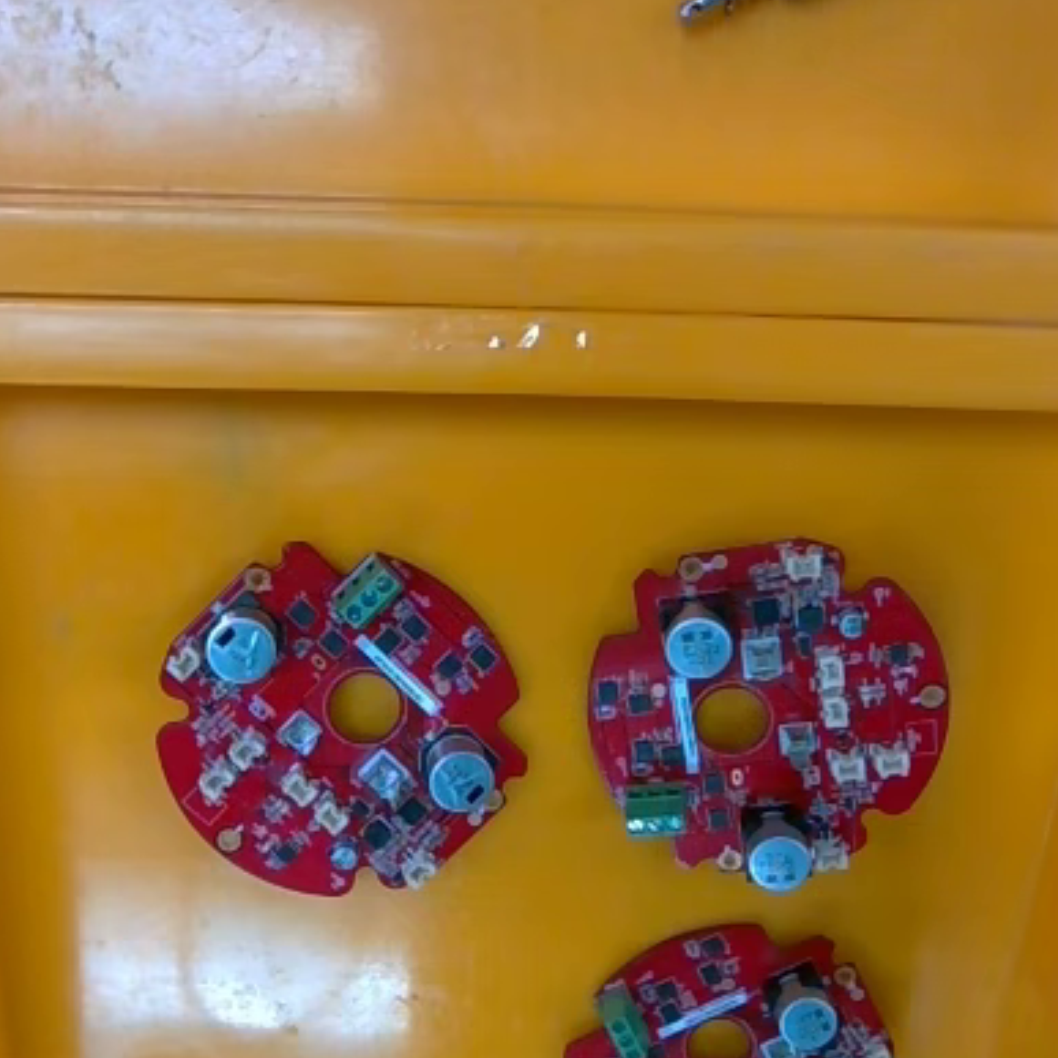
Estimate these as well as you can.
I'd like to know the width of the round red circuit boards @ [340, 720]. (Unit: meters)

0.092

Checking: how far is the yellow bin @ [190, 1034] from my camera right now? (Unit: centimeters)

32.0

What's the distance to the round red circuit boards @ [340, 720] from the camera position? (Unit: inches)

11.1

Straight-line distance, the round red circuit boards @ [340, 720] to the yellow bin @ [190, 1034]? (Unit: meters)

0.116

